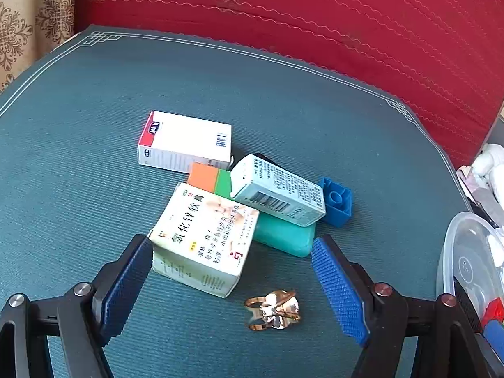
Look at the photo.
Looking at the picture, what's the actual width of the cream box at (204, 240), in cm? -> ~4.8 centimetres
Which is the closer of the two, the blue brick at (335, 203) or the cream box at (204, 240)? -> The cream box
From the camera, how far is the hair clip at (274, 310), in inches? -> ~5.3 inches
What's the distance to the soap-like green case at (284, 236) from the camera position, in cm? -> ~17.0 centimetres
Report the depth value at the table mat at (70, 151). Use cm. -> ~19.3 centimetres
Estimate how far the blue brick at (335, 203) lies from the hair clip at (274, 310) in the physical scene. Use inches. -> ~4.1 inches
